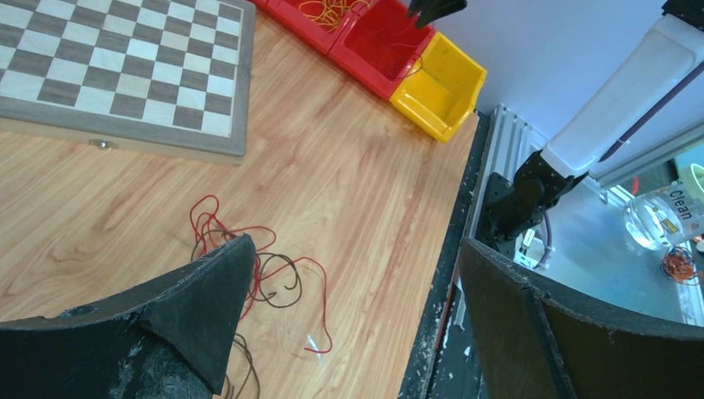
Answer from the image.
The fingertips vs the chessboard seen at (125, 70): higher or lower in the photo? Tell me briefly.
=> The fingertips are lower in the photo.
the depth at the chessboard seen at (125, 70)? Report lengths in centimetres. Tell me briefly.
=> That's 41.3 centimetres.
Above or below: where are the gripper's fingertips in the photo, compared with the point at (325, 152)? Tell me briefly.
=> The gripper's fingertips appear below the point at (325, 152) in the photo.
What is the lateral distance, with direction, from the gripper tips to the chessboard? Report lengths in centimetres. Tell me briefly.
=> Approximately 27.0 centimetres to the left.
